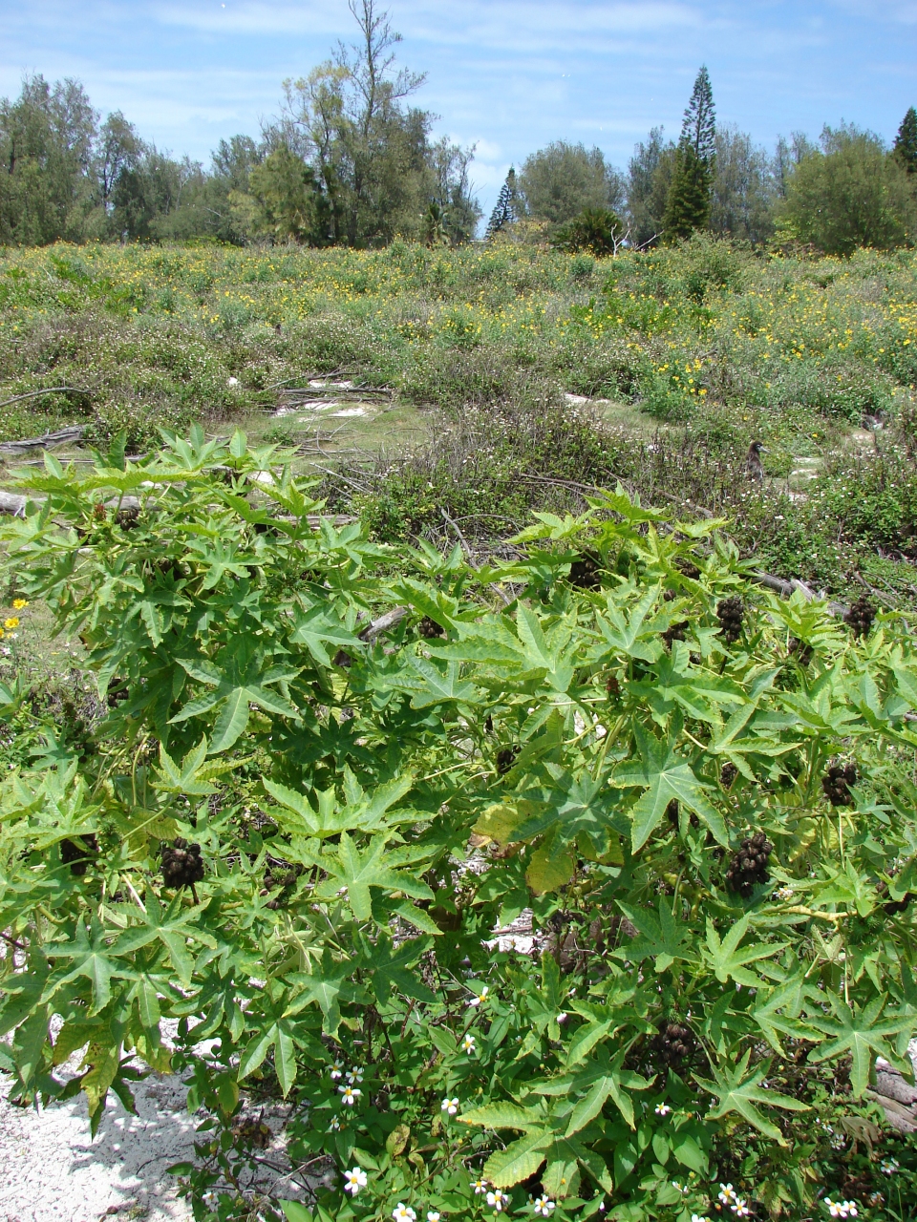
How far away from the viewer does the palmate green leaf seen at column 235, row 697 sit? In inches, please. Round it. 74 inches.
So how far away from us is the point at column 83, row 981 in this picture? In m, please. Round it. 1.86 metres.
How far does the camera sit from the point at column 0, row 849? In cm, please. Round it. 189 centimetres.
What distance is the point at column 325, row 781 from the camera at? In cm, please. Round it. 210 centimetres.
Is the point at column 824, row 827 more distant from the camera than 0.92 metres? Yes.
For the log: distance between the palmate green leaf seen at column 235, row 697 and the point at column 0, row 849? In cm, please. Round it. 51 centimetres.
